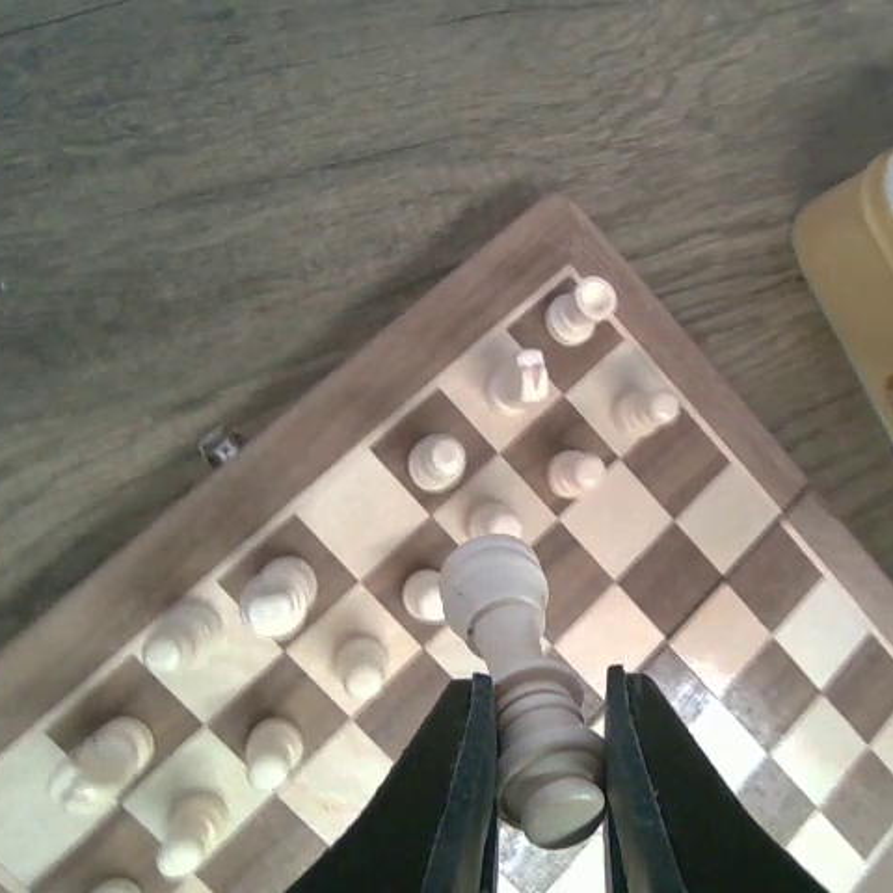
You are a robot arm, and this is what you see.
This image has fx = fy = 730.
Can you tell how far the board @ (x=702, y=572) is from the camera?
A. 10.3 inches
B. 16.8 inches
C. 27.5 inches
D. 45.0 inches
A

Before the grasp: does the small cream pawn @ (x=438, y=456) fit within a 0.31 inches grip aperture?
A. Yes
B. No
B

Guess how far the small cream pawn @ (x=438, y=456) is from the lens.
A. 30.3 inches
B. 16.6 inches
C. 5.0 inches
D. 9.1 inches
D

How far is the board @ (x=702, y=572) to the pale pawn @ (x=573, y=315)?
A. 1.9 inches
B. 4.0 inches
B

